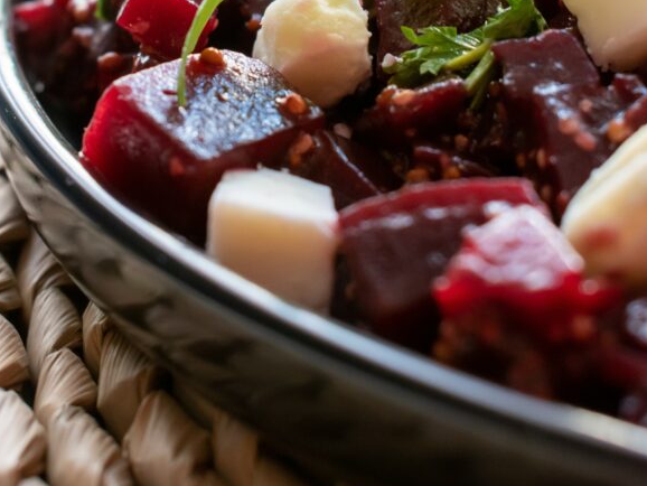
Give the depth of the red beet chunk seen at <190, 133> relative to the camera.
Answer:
Roughly 22 cm.
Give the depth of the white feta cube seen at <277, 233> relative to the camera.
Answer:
Roughly 21 cm.
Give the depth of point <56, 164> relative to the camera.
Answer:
Roughly 22 cm.
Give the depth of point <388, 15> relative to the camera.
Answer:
Roughly 24 cm.
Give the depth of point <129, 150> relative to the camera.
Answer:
Roughly 22 cm.
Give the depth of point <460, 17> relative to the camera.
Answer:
Roughly 24 cm.
